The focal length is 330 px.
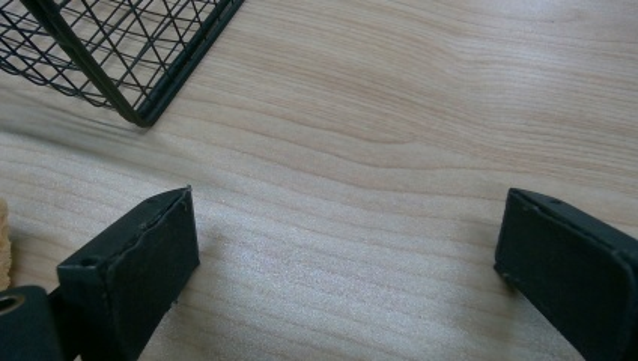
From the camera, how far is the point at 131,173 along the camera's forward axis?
111 mm

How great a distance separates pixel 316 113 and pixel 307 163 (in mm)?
22

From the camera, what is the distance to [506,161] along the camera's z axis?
0.112 m

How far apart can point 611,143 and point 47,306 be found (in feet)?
0.538

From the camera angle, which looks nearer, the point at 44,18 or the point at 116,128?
the point at 44,18

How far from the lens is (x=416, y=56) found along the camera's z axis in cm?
13.6

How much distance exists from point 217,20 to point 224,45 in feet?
0.052

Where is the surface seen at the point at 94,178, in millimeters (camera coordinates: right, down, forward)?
(-76, -1, 110)

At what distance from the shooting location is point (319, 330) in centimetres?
8.8

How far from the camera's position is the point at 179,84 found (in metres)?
0.128

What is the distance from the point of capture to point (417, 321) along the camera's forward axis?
0.089 metres

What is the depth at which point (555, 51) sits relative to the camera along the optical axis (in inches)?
5.40

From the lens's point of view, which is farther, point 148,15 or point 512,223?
point 148,15

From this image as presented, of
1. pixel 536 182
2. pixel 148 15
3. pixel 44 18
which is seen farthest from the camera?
pixel 148 15

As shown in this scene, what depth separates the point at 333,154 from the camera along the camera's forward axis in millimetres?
114

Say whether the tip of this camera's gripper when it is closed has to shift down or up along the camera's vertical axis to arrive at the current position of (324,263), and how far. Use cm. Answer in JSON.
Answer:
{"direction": "down", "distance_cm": 1.8}

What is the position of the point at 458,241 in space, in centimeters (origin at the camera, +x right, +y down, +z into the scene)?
(4.3, 1.9, 9.9)

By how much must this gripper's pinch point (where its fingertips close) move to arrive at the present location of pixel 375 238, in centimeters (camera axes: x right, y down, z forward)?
(0.9, 1.1, -1.2)

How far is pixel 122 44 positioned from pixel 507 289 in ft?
0.558

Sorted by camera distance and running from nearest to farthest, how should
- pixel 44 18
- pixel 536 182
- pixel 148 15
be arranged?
1. pixel 44 18
2. pixel 536 182
3. pixel 148 15

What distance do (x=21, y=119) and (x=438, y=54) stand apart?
16.4 cm

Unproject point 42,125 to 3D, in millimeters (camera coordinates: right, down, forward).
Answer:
(-102, -20, 120)

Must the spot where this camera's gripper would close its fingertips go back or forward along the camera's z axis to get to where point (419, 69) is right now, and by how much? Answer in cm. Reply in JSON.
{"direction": "forward", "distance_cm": 2.0}

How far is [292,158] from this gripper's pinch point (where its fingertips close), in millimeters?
23

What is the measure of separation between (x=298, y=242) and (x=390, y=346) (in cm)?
3.8

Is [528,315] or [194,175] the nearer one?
[528,315]

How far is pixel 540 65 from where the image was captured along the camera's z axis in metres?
0.134
